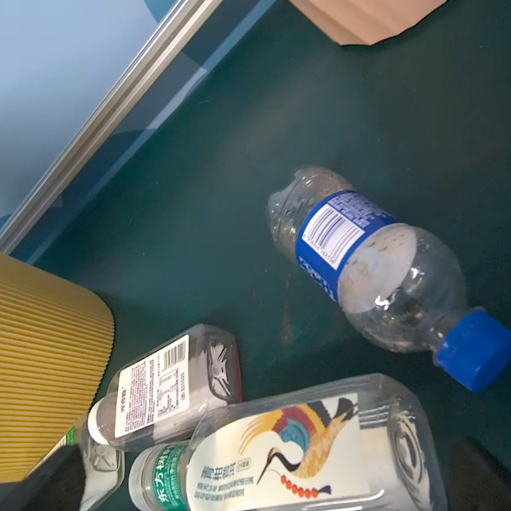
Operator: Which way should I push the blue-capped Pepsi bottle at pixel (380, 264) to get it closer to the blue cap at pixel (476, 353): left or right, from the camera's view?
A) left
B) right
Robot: B
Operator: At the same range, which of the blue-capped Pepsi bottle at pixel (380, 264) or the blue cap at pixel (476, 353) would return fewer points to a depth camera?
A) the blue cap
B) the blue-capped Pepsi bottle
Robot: A
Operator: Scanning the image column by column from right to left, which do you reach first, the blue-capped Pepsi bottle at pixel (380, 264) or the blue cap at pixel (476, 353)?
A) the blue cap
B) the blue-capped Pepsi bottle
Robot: A
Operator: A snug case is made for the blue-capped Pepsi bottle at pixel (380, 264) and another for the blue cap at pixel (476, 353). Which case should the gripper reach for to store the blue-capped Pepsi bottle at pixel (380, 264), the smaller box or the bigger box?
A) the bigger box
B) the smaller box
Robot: A
